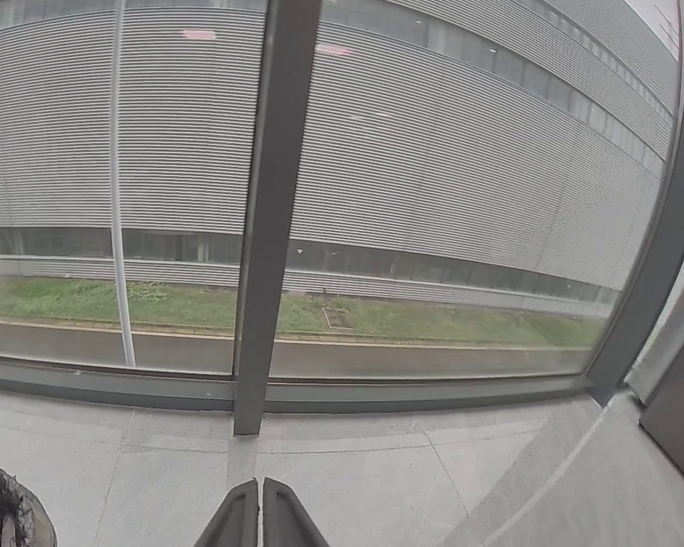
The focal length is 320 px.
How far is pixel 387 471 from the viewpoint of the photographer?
71.5cm

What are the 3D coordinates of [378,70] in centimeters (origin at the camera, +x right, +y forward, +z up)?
(9.4, 65.0, 42.5)

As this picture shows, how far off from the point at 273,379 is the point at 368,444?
1.017 feet

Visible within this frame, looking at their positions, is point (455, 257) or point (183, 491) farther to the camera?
point (455, 257)

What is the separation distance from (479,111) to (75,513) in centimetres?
124.0

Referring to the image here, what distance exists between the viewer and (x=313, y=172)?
69.7 centimetres

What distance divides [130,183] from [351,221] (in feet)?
1.641

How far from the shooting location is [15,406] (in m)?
0.506

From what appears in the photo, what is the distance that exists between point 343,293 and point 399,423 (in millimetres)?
408

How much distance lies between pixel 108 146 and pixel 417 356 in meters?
0.987

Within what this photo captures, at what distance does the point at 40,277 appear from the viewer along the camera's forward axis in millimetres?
566

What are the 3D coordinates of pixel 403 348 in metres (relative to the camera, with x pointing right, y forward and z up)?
(0.187, 0.967, -0.219)

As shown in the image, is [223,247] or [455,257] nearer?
[223,247]

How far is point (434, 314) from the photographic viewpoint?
37.44 inches

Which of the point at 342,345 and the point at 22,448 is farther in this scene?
the point at 342,345

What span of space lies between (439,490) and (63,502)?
0.846 meters

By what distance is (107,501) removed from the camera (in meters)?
0.425

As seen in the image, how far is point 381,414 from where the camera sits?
35.37 inches

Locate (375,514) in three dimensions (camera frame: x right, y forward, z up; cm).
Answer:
(9.9, 59.7, -50.6)

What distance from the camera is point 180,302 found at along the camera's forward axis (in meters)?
0.704

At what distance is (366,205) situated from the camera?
763 millimetres
